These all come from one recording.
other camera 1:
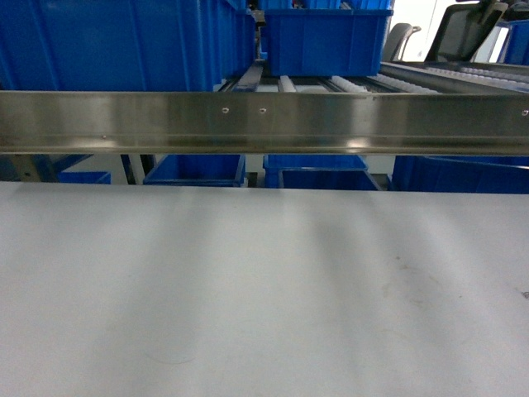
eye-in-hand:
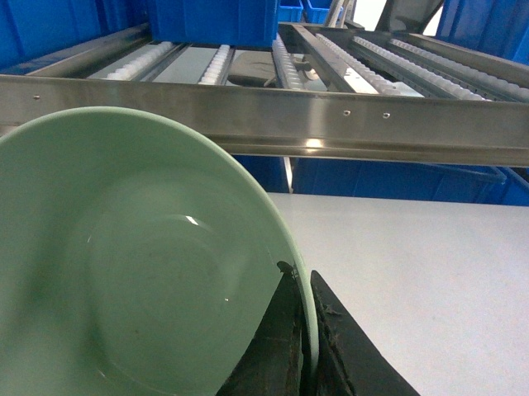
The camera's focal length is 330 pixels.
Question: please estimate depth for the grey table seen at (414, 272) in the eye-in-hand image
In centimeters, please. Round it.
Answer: 47 centimeters.

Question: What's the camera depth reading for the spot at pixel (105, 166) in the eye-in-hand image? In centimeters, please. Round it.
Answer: 11 centimeters.

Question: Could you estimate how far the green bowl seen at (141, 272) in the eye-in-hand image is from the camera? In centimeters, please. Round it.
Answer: 13 centimeters.

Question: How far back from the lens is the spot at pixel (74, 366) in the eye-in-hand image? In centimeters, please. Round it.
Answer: 13 centimeters.

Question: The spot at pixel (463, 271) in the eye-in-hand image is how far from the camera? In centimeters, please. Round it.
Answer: 48 centimeters.

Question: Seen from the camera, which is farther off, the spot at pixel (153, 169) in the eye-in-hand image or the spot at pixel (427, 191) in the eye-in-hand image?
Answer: The spot at pixel (427, 191) in the eye-in-hand image.

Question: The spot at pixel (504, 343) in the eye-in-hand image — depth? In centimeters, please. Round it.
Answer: 39 centimeters.

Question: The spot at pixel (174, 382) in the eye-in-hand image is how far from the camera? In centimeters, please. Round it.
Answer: 13 centimeters.

